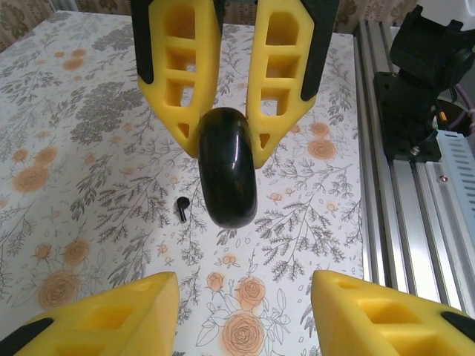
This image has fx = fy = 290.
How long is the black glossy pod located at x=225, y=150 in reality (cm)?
4.5 cm
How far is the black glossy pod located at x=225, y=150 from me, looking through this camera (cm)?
9.9 cm
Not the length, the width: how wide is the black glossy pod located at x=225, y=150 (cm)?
1.9 cm
